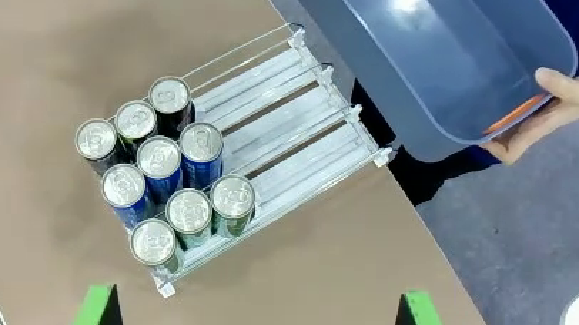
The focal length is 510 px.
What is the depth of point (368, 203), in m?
0.731
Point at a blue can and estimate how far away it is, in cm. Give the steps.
Position in the image: (126, 191)
Edges: (110, 205), (145, 182)
Size in the image = √((145 − 110)² + (205 − 182)²) = 42 px
Actual size ≈ 4.7 cm
Depth = focal length × actual size ÷ size in the image = 510 × 4.7 ÷ 42 = 57.1 cm
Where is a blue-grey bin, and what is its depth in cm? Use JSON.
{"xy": [432, 17], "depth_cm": 56.6}
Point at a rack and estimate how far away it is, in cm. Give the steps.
Position in the image: (294, 134)
Edges: (184, 75), (274, 220)
Size in the image = √((274 − 184)² + (220 − 75)²) = 171 px
Actual size ≈ 25.9 cm
Depth = focal length × actual size ÷ size in the image = 510 × 25.9 ÷ 171 = 77.2 cm
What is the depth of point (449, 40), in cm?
55.7
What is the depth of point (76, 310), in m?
0.659
